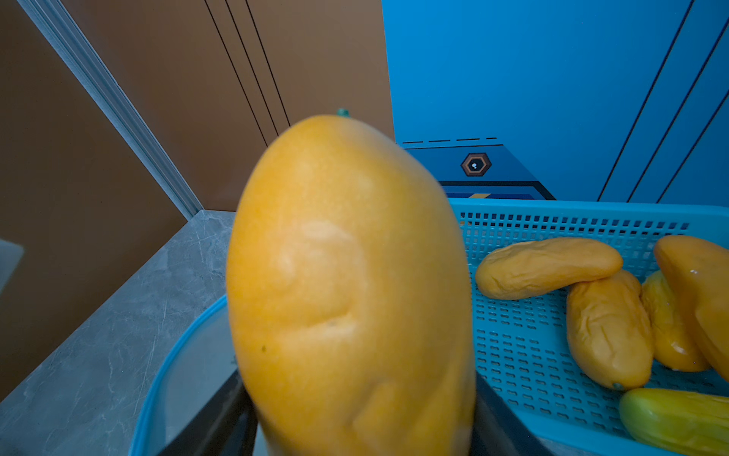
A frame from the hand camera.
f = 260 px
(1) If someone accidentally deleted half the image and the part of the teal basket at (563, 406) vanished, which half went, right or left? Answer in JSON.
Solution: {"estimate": "right"}
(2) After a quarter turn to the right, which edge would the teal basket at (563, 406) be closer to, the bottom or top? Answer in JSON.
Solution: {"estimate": "bottom"}
